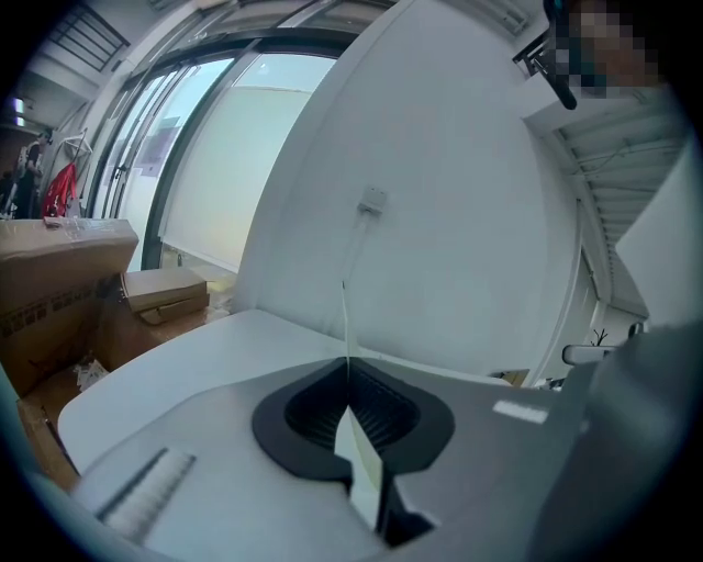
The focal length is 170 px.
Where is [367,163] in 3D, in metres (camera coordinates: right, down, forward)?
(0.067, -0.413, 0.518)

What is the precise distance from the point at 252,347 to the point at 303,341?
15.4 centimetres

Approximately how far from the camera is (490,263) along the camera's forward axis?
617mm

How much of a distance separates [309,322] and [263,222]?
1.261 ft

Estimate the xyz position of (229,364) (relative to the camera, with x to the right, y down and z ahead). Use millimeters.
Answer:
(-247, 180, 273)

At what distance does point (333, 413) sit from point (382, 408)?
0.032 metres

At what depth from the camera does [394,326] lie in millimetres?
608

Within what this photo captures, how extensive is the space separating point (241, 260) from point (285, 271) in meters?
0.160

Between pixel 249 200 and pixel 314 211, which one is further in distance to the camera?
pixel 249 200

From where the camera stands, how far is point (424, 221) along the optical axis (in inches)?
22.26

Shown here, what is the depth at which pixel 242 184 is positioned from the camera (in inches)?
30.14

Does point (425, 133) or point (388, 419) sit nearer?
point (388, 419)

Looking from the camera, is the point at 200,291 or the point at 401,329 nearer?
the point at 200,291

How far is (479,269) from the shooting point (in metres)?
0.613

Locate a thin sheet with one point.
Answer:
(364,465)

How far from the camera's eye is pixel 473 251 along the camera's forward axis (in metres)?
0.599

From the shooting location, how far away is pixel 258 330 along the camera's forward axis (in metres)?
0.431

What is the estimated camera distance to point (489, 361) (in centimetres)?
70.4
